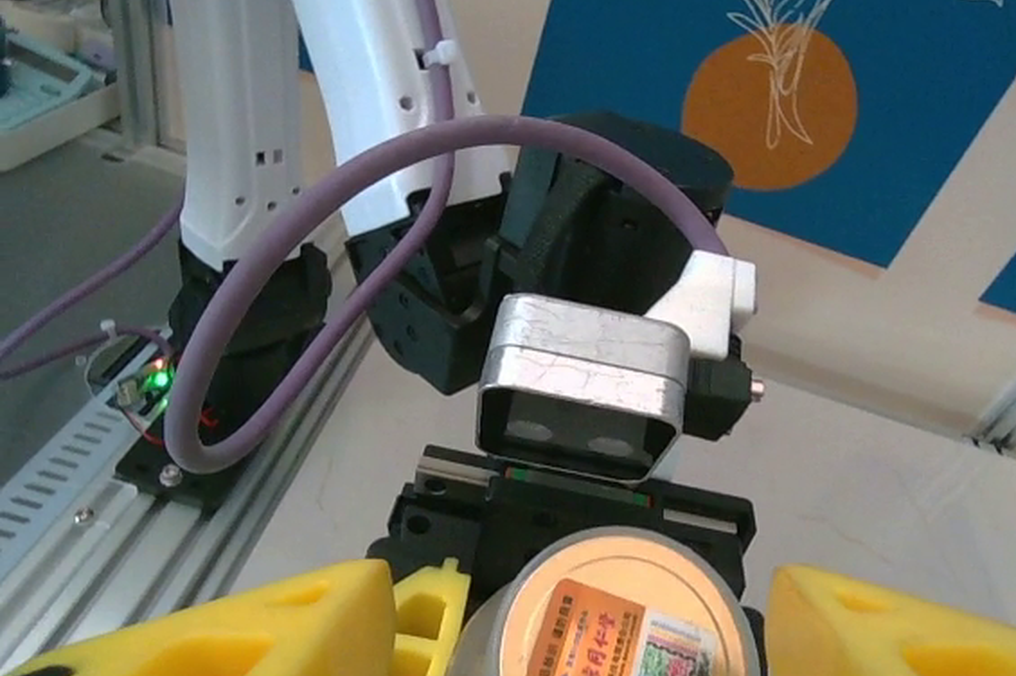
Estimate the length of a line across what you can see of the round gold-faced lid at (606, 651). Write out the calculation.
True size ~ 3.8 cm
Edges: (500, 651), (754, 651)
Size in pixels = 754 - 500 = 254 px
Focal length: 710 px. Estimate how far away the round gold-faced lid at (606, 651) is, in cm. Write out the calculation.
Depth = focal length * true size / size in pixels = 710 * 3.8 / 254 = 10.6 cm
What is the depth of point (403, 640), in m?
0.157
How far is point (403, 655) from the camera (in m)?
0.156
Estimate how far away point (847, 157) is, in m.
0.677
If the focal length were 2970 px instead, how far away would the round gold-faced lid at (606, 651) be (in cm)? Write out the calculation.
Depth = focal length * true size / size in pixels = 2970 * 3.8 / 254 = 44.4 cm
